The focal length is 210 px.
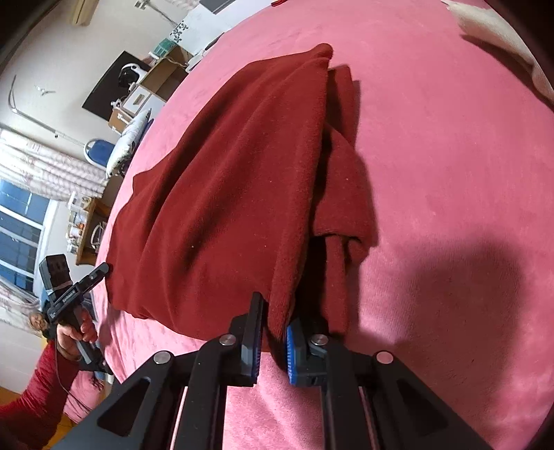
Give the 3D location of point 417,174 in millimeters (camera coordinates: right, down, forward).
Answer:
(76, -35, 89)

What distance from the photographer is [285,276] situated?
0.10 meters

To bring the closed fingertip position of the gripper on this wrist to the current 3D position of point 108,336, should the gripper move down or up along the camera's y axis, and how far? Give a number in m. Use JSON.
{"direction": "down", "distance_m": 0.158}

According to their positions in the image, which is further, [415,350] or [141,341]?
[141,341]

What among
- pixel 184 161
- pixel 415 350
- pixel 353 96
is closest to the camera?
pixel 415 350

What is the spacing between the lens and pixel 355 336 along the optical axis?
87 mm

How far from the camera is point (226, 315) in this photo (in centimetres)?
12.3

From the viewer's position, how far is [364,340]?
0.08m

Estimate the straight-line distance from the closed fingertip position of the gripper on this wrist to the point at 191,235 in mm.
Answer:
69

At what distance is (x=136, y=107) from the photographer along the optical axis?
1.23 m

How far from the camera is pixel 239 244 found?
0.409 feet

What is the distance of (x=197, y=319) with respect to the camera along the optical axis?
0.13 m

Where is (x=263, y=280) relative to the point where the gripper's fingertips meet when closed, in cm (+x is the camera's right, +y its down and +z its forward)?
(-0.6, -1.6, -1.6)

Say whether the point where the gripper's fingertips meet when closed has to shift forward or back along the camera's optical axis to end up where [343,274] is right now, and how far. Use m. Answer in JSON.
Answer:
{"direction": "back", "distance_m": 0.034}

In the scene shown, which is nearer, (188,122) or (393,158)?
(393,158)

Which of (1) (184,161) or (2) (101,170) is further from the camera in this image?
(2) (101,170)

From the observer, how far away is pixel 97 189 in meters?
1.27

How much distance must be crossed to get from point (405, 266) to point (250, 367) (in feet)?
0.26

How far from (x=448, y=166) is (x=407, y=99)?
0.202 feet

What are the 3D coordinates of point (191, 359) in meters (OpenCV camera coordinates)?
(-0.031, 0.046, 0.070)

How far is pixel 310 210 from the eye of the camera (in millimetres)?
104

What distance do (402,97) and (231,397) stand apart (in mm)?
235

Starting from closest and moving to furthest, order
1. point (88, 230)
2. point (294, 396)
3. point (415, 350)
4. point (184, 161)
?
point (415, 350)
point (294, 396)
point (184, 161)
point (88, 230)

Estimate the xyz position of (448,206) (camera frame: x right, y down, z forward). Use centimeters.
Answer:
(8.4, -1.7, 7.6)

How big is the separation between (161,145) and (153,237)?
34.9 centimetres

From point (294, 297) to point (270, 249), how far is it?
30mm
